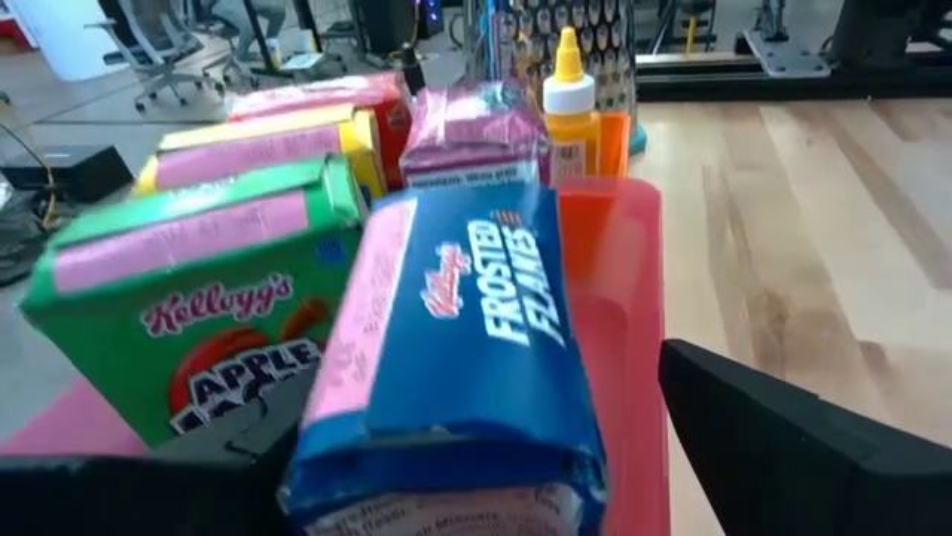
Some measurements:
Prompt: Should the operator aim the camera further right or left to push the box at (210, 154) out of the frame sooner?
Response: Right

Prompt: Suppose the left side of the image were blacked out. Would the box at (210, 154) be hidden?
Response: Yes

